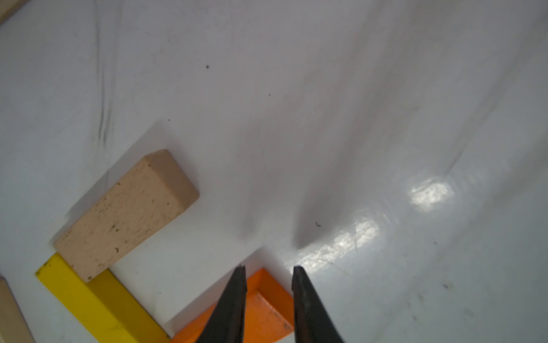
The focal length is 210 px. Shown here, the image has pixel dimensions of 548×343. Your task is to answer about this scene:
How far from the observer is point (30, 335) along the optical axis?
0.171 meters

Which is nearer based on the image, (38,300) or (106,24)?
(106,24)

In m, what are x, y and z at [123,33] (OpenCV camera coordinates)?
(-0.068, -0.058, 0.088)

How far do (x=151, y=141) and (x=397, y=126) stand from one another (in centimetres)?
11.2

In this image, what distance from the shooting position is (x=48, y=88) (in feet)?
0.333

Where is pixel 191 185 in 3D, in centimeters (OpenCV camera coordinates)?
(-4.2, 0.6, 10.3)

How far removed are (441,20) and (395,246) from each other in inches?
3.37

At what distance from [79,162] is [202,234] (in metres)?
0.079

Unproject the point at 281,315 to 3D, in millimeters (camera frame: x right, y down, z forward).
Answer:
(3, 66, 105)

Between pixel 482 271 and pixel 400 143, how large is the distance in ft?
0.222

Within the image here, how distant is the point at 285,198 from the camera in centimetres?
10.1

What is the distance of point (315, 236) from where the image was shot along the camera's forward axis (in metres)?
0.105

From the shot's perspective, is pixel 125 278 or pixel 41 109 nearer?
pixel 41 109

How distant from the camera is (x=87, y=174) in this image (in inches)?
4.49

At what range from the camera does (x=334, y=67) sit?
0.081 meters

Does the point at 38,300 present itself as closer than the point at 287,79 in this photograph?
No

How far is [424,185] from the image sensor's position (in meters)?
0.090

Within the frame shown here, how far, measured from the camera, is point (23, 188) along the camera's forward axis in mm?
125

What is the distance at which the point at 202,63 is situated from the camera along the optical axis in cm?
8.7

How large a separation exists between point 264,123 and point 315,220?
1.96 inches

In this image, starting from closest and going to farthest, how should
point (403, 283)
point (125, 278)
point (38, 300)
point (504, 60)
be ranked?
point (504, 60) → point (403, 283) → point (125, 278) → point (38, 300)

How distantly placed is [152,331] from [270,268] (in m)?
0.093

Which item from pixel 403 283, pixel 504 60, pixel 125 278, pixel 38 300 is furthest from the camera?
pixel 38 300
